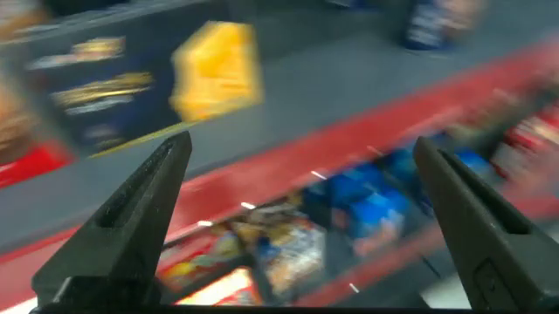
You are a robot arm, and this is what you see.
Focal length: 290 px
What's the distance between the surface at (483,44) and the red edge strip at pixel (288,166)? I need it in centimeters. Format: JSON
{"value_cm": 31.6}
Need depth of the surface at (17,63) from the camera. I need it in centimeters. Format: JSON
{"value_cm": 18.8}
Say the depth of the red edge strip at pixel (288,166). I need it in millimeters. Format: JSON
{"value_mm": 240}
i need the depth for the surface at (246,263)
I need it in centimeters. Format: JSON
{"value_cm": 55.8}
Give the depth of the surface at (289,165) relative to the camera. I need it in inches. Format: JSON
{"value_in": 9.4}
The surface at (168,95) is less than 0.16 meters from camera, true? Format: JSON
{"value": false}
